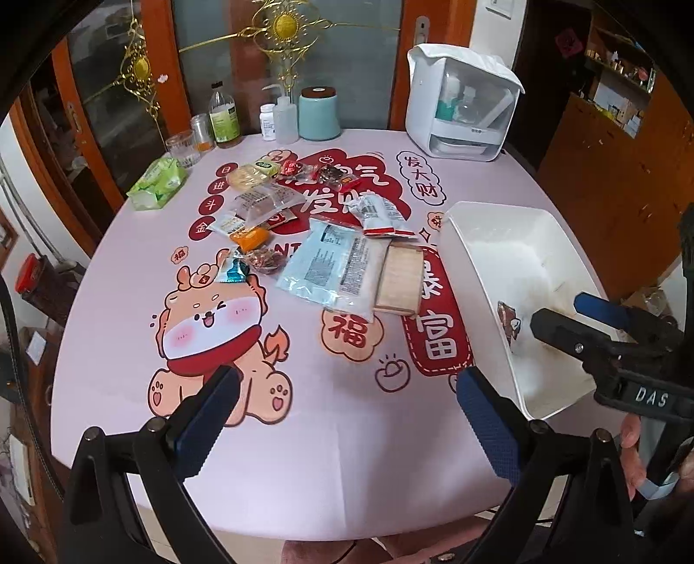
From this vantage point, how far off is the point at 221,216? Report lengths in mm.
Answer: 450
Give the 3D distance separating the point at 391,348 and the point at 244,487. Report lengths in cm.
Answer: 25.1
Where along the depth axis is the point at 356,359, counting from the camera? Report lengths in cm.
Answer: 32.1
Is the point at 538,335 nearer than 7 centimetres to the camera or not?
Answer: No
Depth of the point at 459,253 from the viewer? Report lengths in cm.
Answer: 33.1
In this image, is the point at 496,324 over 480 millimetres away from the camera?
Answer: No
